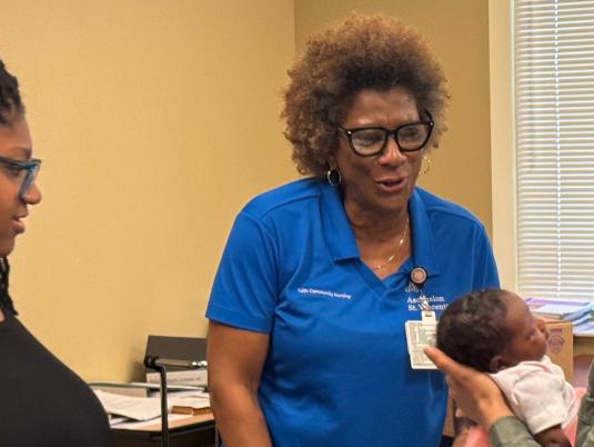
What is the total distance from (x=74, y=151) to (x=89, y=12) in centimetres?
47

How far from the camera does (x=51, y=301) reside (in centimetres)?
423

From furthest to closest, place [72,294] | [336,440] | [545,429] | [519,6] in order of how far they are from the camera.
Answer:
[519,6], [72,294], [336,440], [545,429]

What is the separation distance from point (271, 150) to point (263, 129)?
0.09 metres

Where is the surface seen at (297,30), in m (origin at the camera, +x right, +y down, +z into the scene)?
(0.00, -0.78, 5.40)

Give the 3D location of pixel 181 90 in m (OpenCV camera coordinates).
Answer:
(-0.42, -0.48, 4.82)

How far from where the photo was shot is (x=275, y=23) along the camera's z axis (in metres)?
5.31

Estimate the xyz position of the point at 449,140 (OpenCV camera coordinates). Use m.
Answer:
(0.59, -0.32, 5.06)

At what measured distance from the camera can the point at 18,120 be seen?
1.73 m

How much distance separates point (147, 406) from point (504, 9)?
2171 mm

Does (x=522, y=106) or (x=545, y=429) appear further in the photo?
(x=522, y=106)

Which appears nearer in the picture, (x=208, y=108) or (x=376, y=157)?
(x=376, y=157)

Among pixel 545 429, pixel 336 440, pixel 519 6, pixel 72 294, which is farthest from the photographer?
pixel 519 6

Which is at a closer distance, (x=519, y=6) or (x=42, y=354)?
(x=42, y=354)

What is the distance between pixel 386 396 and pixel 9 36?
232 cm

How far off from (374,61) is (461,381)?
879 mm

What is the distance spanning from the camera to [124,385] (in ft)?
14.3

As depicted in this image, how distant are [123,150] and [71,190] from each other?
0.98ft

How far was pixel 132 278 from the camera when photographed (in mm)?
4564

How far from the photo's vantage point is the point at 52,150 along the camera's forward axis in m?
4.25

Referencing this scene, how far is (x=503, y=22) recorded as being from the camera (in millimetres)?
5066

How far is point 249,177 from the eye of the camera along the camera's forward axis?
5.16 meters

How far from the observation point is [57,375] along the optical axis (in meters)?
1.71
